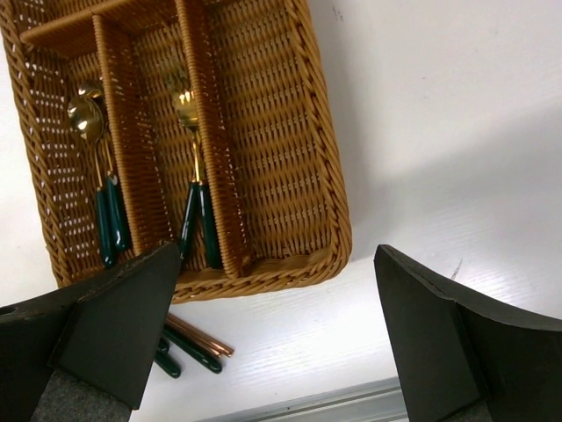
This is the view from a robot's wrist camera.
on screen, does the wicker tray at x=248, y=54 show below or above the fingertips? above
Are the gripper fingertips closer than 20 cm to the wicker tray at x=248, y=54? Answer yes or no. no
